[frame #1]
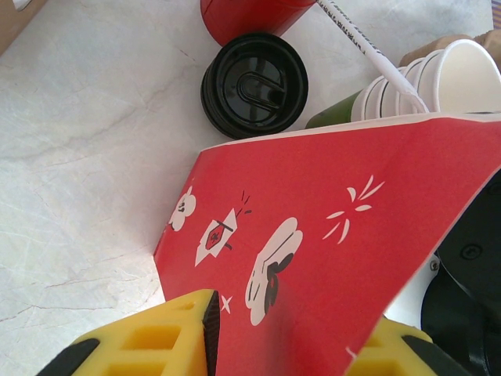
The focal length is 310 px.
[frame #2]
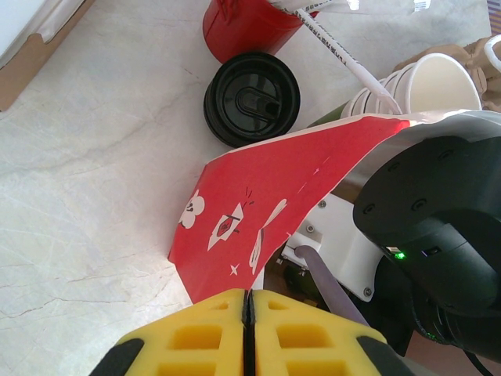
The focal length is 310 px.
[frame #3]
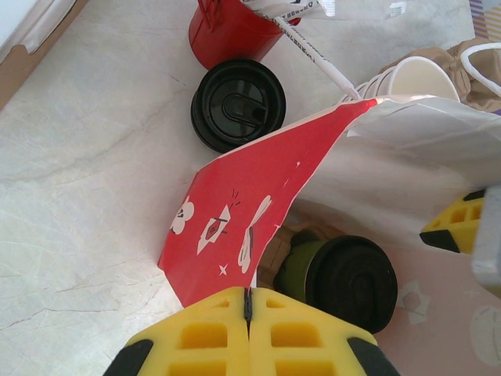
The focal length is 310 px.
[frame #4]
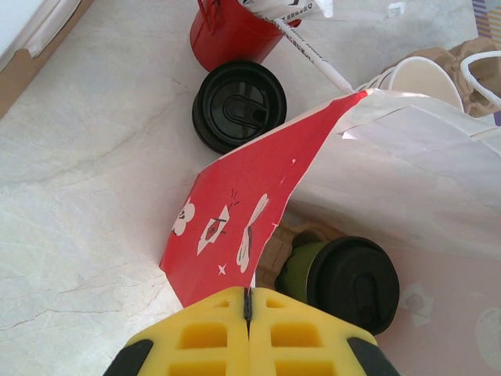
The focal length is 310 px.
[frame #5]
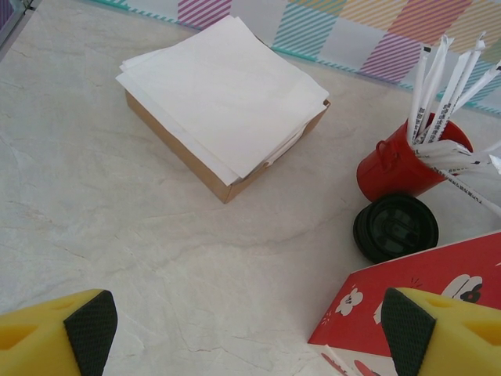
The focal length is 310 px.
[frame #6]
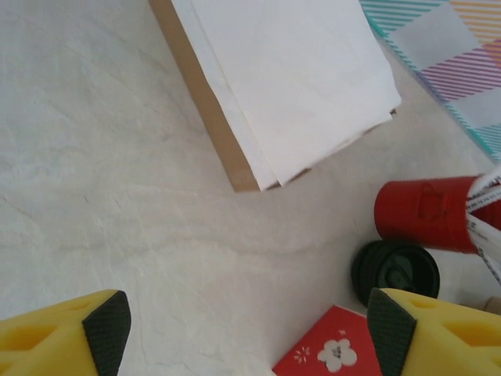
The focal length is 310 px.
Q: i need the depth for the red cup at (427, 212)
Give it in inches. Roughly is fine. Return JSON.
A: {"value_in": 14}
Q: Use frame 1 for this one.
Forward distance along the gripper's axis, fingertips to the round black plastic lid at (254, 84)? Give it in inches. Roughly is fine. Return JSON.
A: {"value_in": 9}
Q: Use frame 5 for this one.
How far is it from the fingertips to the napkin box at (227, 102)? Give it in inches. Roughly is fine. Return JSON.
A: {"value_in": 14}
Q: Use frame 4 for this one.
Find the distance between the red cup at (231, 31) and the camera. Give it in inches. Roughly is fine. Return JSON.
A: {"value_in": 11}
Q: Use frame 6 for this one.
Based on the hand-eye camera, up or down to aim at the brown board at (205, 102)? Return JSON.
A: {"value": "up"}
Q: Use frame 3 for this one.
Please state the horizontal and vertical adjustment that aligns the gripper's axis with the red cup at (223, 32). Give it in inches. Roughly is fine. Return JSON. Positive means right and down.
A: {"right_in": -1, "down_in": -3}
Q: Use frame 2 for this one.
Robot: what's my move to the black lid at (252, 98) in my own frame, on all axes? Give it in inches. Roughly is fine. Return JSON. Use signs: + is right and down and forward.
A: {"right_in": 0, "down_in": -1, "forward_in": 10}
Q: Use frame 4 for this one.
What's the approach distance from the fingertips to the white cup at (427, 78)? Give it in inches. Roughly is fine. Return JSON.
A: {"value_in": 8}
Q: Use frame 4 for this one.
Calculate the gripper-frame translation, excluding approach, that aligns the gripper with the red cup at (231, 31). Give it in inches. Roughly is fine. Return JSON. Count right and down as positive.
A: {"right_in": -1, "down_in": -3}
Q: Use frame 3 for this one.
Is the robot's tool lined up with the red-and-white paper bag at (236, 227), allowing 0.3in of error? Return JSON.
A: {"value": false}
